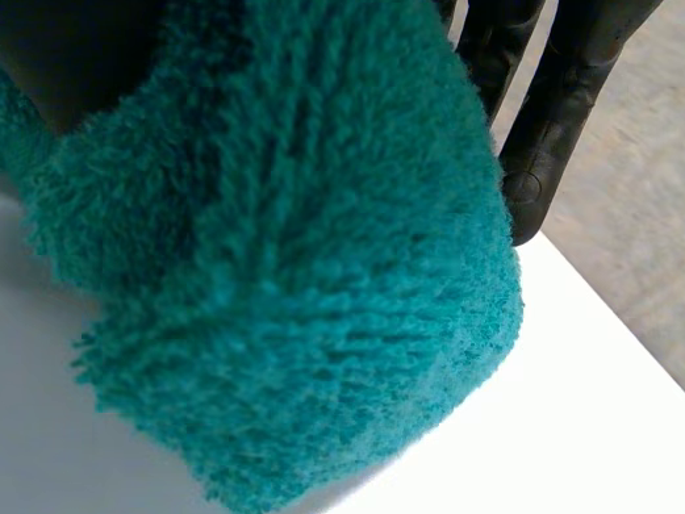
How far from the camera would you say point (630, 133) is (inches)?
Answer: 22.8 inches
Estimate how far from the lens point (635, 80) is. Use inches.
Answer: 22.8 inches
the depth at point (625, 91) (inches)?
Answer: 23.0 inches
Give me the range from the camera to point (677, 312). Use inches.
Answer: 21.0 inches
is the camera less than 30 inches away from point (667, 278)
Reply YES or NO.
Answer: YES
